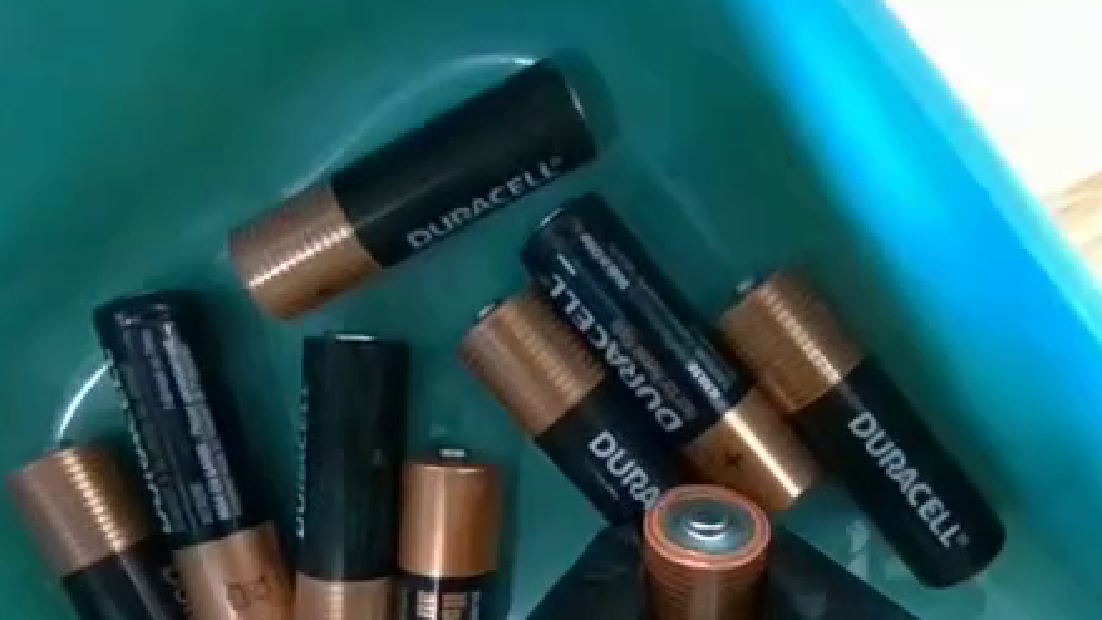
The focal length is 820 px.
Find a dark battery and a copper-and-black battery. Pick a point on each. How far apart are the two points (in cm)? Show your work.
Dark battery: at (76, 498), depth ≈ 10.7 cm
Copper-and-black battery: at (829, 385), depth ≈ 10.4 cm
Difference in the image plane ≈ 10.0 cm
Depth difference = 10.7 - 10.4 = 0.3 cm
Total distance = √(difference in the image plane² + depth difference²) = √(10.0² + 0.3²) = 10.0 cm
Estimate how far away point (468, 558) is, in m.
0.108
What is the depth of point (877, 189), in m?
0.089
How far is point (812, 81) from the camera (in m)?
0.085
